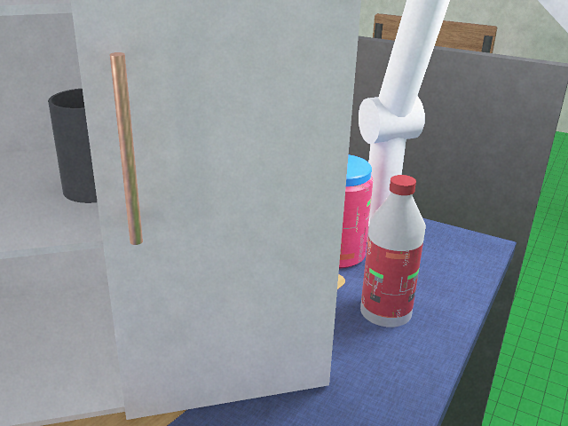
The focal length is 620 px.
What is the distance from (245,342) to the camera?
646 millimetres

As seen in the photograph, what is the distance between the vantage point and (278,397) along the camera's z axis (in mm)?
695

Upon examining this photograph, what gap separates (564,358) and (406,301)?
1375 mm

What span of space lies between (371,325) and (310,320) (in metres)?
0.181

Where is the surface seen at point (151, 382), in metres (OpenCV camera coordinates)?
(-0.137, 0.176, 0.638)

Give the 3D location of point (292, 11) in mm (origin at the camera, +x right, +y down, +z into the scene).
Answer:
(7, -161, 496)

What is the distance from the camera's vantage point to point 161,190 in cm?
53.9

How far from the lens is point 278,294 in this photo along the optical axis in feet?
2.058

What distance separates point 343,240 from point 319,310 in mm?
254

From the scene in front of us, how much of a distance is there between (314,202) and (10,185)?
331mm

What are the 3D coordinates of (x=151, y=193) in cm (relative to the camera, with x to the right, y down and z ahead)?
(-11.6, -1.7, 53.7)

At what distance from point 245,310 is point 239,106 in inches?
8.43

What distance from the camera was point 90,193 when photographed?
2.035 feet

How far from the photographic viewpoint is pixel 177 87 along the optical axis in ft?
1.638

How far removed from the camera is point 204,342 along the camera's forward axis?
631mm

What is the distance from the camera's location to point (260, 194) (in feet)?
1.861

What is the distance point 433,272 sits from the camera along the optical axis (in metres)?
0.925
